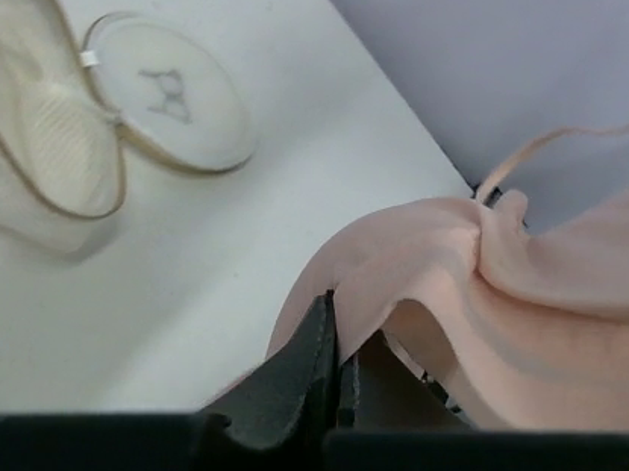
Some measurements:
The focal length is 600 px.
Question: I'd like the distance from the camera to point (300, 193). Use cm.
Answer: approximately 58.3 cm

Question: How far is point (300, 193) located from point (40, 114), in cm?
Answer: approximately 24.9 cm

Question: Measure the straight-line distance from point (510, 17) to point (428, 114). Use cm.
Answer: approximately 17.3 cm

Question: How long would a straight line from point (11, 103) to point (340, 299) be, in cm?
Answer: approximately 34.7 cm

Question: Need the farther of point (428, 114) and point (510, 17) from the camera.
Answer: point (428, 114)

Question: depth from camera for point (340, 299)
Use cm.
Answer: approximately 13.5 cm

